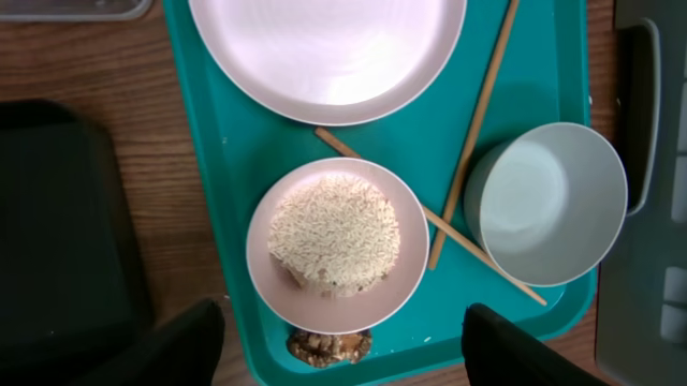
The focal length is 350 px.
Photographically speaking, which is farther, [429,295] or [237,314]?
[429,295]

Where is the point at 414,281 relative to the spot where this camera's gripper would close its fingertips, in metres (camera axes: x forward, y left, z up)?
(0.145, -0.049, -0.027)

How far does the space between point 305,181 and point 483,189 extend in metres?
0.124

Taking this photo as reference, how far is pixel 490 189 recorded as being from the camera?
0.922 feet

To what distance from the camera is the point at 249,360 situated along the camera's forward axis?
0.261 m

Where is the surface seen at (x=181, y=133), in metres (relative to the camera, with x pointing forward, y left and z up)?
(0.247, 0.116, 0.043)

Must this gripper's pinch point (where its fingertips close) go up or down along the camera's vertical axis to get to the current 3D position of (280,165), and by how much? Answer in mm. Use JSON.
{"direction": "up", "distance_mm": 55}

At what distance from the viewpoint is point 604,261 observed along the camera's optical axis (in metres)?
0.314

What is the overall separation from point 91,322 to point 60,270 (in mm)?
44

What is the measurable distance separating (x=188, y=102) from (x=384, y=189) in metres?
0.146

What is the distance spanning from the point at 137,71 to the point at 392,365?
0.295 m

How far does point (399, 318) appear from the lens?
29.2 cm

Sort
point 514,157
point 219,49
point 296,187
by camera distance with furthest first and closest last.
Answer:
1. point 514,157
2. point 296,187
3. point 219,49

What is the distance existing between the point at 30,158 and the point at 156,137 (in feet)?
0.263

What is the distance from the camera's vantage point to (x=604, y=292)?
31.7 centimetres

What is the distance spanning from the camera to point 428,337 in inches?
11.80

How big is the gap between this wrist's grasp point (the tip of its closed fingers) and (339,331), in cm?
15.2

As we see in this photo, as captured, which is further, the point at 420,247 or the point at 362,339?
the point at 362,339

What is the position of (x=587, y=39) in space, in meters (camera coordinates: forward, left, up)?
(0.285, -0.201, 0.128)

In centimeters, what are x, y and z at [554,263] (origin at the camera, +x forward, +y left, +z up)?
(27.5, -16.7, -5.5)

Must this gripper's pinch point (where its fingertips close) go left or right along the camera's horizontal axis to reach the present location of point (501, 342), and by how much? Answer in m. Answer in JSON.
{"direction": "right", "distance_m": 0.034}

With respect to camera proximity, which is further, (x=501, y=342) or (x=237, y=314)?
(x=237, y=314)

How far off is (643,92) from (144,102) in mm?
381

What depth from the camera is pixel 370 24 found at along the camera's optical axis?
9.84 inches

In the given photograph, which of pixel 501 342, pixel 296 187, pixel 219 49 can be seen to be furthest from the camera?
pixel 296 187

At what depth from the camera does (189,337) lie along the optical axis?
0.076 metres

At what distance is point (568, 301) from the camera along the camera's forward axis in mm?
310
